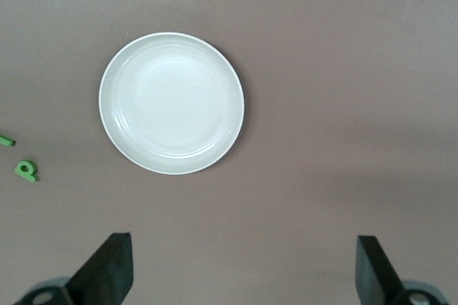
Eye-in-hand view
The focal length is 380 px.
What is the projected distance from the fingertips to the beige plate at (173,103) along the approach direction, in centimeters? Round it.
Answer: 38 cm.
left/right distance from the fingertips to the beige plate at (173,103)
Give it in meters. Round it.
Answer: Left 0.13 m.
